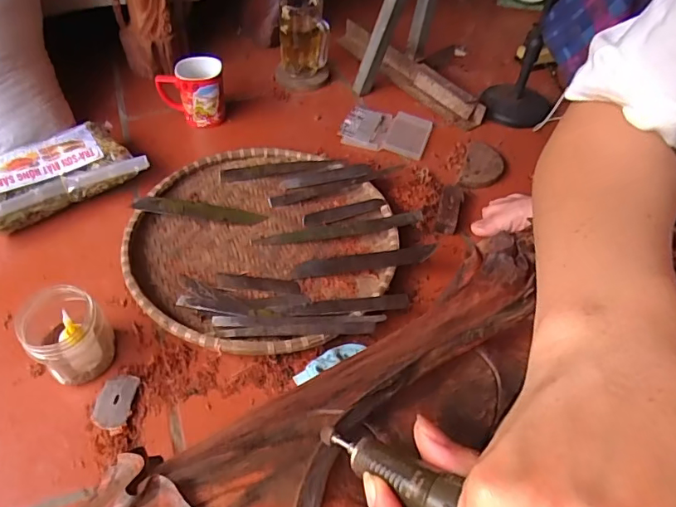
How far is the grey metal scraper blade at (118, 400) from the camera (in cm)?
48.4
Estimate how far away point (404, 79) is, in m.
0.834
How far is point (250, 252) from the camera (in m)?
0.597
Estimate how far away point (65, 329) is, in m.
0.452
